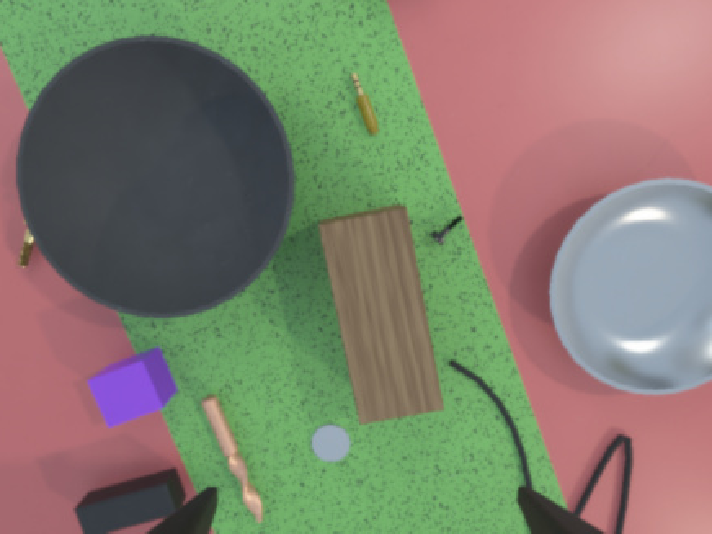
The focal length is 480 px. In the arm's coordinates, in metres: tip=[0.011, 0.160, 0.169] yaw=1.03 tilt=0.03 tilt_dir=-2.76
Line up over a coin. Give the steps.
Coin: at (330, 443)
Spot straight below the gripper: (359, 369)
Offset right in the picture ≈ -0.018 m
Offset up in the picture ≈ -0.067 m
Picture right, in the arm's axes = (cos(yaw), sin(yaw)) = (cos(1.03), sin(1.03)) = (0.515, 0.857)
Picture up, in the arm's axes = (-sin(yaw), cos(yaw)) = (-0.857, 0.515)
Move = offset right × picture right + offset up × picture up = -0.018 × (0.515, 0.857) + (-0.067) × (-0.857, 0.515) = (0.048, -0.050) m
New position = tip + move = (0.011, 0.160) + (0.048, -0.050) = (0.059, 0.110) m
Length of the move = √(0.048² + (-0.050)²) = 0.069 m
Already lined up (within 0.02 m)? 0.069 ≥ 0.02, so no
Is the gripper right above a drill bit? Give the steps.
Drill bit: at (232, 453)
Spot straight below the gripper: (359, 369)
Offset right in the picture ≈ -0.082 m
Offset up in the picture ≈ -0.070 m
Picture right, in the arm's axes = (cos(yaw), sin(yaw)) = (cos(1.03), sin(1.03)) = (0.515, 0.857)
Picture up, in the arm's axes = (-sin(yaw), cos(yaw)) = (-0.857, 0.515)
Move = offset right × picture right + offset up × picture up = -0.082 × (0.515, 0.857) + (-0.070) × (-0.857, 0.515) = (0.018, -0.106) m
New position = tip + move = (0.011, 0.160) + (0.018, -0.106) = (0.029, 0.054) m
Length of the move = √(0.018² + (-0.106)²) = 0.108 m
Lined up (within 0.02 m)? 0.108 ≥ 0.02, so no
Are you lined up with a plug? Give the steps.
Plug: at (364, 106)
Spot straight below the gripper: (359, 369)
Offset right in the picture ≈ 0.003 m
Offset up in the picture ≈ 0.148 m
Picture right, in the arm's axes = (cos(yaw), sin(yaw)) = (cos(1.03), sin(1.03)) = (0.515, 0.857)
Picture up, in the arm's axes = (-sin(yaw), cos(yaw)) = (-0.857, 0.515)
Move = offset right × picture right + offset up × picture up = 0.003 × (0.515, 0.857) + 0.148 × (-0.857, 0.515) = (-0.125, 0.079) m
New position = tip + move = (0.011, 0.160) + (-0.125, 0.079) = (-0.114, 0.239) m
Length of the move = √((-0.125)² + 0.079²) = 0.148 m
Lined up (within 0.02 m)? 0.148 ≥ 0.02, so no
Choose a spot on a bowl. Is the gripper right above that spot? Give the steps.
Bowl: at (155, 177)
Spot straight below the gripper: (359, 369)
Offset right in the picture ≈ -0.126 m
Offset up in the picture ≈ 0.107 m
Picture right, in the arm's axes = (cos(yaw), sin(yaw)) = (cos(1.03), sin(1.03)) = (0.515, 0.857)
Picture up, in the arm's axes = (-sin(yaw), cos(yaw)) = (-0.857, 0.515)
Move = offset right × picture right + offset up × picture up = -0.126 × (0.515, 0.857) + 0.107 × (-0.857, 0.515) = (-0.157, -0.053) m
New position = tip + move = (0.011, 0.160) + (-0.157, -0.053) = (-0.146, 0.107) m
Length of the move = √((-0.157)² + (-0.053)²) = 0.166 m
Lined up (within 0.02 m)? 0.166 ≥ 0.02, so no
